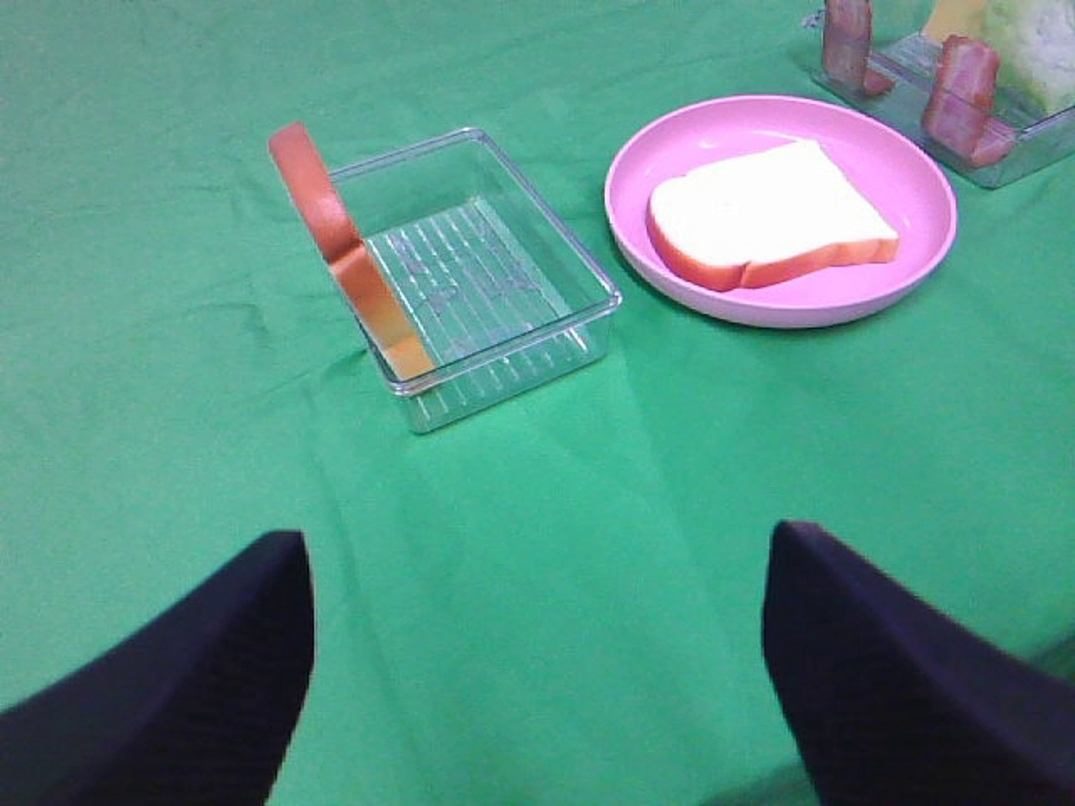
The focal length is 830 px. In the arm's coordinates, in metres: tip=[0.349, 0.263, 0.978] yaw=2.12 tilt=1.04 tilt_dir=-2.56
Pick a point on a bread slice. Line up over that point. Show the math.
Bread slice: at (770, 217)
Spot straight below the gripper: below the picture
Gap right in the picture: about 0.136 m
Gap up in the picture: about 0.337 m
Picture right, in the arm's axes = (cos(yaw), sin(yaw)) = (cos(2.12), sin(2.12)) = (-0.522, 0.853)
Picture up, in the arm's axes = (-sin(yaw), cos(yaw)) = (-0.853, -0.522)
Move = gap right * picture right + gap up * picture up = 0.136 * (-0.522, 0.853) + 0.337 * (-0.853, -0.522) = (-0.358, -0.060) m
Target = tip + move = (0.349, 0.263) + (-0.358, -0.060) = (-0.009, 0.203) m
Length of the move = sqrt((-0.358)^2 + (-0.060)^2) = 0.363 m
Lined up before the move (within 0.02 m)? 0.363 >= 0.02, so no
